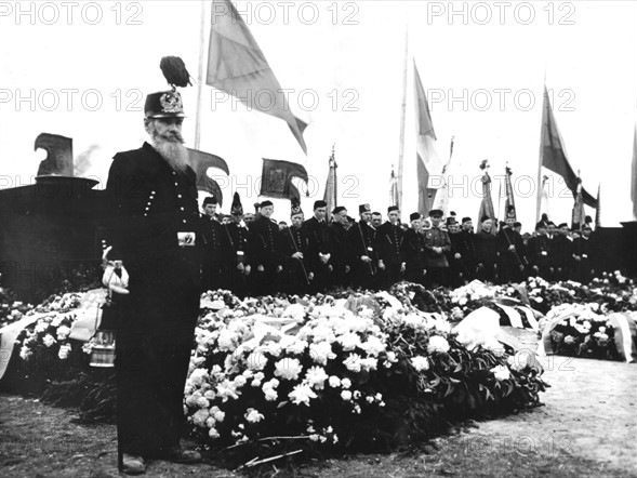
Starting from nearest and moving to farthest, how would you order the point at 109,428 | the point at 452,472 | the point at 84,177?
the point at 452,472
the point at 109,428
the point at 84,177

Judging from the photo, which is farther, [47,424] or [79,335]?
[79,335]

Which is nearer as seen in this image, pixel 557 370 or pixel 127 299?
pixel 127 299

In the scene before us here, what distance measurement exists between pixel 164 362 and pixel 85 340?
6.53 feet

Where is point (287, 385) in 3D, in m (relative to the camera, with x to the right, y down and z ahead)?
(-0.19, 0.88, 4.12)

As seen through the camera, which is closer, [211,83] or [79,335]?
[79,335]

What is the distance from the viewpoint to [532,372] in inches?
216

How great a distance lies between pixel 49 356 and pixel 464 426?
354cm

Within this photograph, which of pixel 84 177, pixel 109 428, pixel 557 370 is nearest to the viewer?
pixel 109 428

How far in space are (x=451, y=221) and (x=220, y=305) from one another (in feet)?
30.3

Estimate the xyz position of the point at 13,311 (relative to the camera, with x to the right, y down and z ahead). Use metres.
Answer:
(-3.36, 0.80, 7.56)

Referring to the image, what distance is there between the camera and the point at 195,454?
3852mm

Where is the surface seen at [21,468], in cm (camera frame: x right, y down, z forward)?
(-162, 125, 373)

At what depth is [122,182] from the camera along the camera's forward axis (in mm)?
3917

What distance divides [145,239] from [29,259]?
6.15 meters

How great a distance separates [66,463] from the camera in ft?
12.5

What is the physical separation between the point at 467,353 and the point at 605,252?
11.5m

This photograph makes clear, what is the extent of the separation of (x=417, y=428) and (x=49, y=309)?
423 centimetres

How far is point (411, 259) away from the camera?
1298 cm

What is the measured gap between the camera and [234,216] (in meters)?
10.7

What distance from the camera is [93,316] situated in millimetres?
5933

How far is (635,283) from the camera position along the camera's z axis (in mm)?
11818

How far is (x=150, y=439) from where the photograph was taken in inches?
152
